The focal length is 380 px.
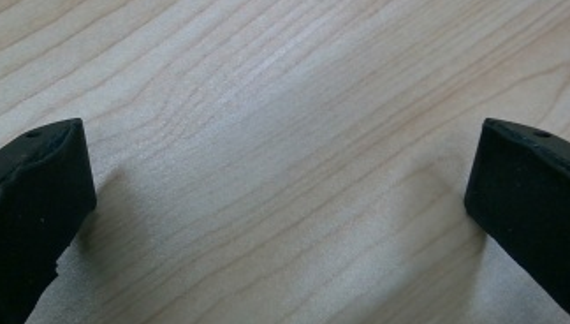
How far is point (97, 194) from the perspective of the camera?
0.097 m

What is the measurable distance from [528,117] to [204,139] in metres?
0.093

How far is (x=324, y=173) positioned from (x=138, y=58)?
0.212 ft

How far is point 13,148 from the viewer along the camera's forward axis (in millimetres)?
66

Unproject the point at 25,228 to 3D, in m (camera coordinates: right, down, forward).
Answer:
(-0.043, 0.011, 0.060)

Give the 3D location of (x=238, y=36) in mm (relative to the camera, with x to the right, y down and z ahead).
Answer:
(-14, -39, 115)

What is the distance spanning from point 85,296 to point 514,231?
9.5 cm

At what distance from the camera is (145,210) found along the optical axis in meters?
0.097

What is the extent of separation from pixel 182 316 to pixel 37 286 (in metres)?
0.035

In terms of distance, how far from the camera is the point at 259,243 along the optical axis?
97mm

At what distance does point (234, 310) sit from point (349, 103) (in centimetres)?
6.4

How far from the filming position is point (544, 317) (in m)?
0.098

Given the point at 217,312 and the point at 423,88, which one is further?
the point at 423,88

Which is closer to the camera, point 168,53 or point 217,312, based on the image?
point 217,312

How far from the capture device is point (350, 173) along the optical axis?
0.344ft

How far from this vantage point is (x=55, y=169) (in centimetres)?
6.8

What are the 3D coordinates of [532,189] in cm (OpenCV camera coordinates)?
(4.6, 0.5, 7.5)

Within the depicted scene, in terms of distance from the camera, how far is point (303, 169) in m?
0.104

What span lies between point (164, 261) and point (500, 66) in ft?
0.369

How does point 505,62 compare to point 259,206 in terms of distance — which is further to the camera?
point 505,62

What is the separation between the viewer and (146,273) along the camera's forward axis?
92 millimetres
